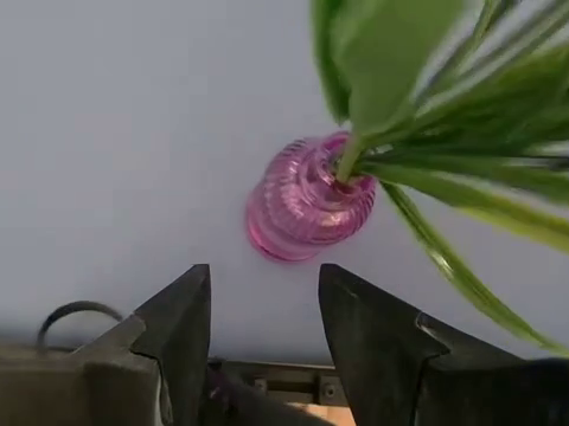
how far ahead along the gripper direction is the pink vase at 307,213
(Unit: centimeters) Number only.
8.6
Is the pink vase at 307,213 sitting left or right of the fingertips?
right
